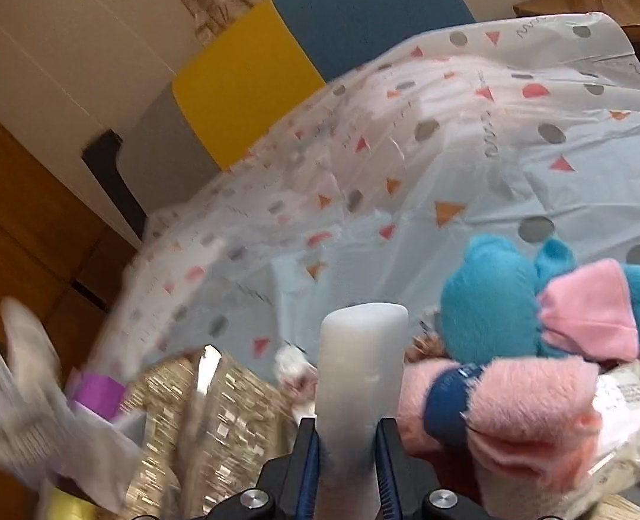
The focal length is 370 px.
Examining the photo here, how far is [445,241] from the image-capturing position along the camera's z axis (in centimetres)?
29.6

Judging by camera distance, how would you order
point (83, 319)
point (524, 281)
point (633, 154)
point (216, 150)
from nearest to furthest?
point (524, 281)
point (633, 154)
point (216, 150)
point (83, 319)

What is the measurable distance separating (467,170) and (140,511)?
1.188 ft

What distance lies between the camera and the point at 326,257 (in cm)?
39.1

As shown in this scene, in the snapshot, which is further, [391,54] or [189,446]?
[391,54]

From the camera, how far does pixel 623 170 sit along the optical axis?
232mm

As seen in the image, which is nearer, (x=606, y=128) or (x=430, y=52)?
(x=606, y=128)

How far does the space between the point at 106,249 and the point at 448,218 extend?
5.405ft

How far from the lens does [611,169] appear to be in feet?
0.792

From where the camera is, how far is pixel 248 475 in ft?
0.644

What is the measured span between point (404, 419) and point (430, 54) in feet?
2.052

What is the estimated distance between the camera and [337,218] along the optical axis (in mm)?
480

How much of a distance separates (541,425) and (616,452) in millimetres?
48

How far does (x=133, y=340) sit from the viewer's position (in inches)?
22.85

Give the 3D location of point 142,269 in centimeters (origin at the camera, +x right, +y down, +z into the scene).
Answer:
(-39.0, 0.6, 73.6)

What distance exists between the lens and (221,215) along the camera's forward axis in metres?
0.710

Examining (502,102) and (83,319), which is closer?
(502,102)

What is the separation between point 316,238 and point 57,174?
5.366 ft

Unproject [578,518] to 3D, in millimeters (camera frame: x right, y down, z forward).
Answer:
(109, 103, 94)

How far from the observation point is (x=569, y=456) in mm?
94

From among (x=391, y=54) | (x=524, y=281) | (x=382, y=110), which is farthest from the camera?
(x=391, y=54)

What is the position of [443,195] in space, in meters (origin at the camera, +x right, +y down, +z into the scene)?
(0.108, -0.060, 0.309)

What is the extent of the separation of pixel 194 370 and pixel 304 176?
1.569 feet
